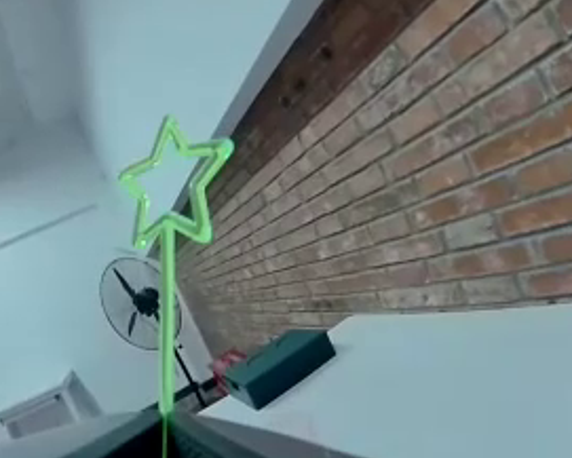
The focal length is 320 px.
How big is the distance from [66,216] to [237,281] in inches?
81.07

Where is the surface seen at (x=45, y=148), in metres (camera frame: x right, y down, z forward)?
(-2.343, -0.899, 2.552)

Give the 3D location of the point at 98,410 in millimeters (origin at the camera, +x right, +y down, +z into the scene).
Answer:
(-1602, 1681, 2246)

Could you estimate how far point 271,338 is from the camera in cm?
153.3

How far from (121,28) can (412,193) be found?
1249mm

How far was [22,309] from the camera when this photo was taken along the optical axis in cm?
210.5

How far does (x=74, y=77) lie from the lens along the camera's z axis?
2153mm

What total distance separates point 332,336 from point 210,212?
2.987 ft

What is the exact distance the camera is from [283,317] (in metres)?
1.358

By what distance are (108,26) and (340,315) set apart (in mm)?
1544

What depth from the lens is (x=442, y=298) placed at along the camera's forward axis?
72.3 cm

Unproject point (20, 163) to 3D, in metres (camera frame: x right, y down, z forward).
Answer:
(-2.544, -0.741, 2.381)

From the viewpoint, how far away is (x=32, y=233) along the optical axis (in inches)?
91.00

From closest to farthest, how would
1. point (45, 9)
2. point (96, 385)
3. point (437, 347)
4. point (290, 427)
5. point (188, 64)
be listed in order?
1. point (290, 427)
2. point (437, 347)
3. point (188, 64)
4. point (45, 9)
5. point (96, 385)

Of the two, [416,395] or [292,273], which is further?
[292,273]

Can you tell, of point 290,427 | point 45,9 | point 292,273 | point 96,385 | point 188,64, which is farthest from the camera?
point 96,385

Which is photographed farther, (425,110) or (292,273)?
(292,273)

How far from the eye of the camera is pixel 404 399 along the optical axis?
0.490 m

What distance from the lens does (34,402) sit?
1655 millimetres

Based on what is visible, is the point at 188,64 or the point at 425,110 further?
the point at 188,64

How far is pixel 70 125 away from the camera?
2752 millimetres

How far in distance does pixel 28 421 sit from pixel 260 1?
328.4 centimetres

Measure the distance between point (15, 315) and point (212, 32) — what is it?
2864mm
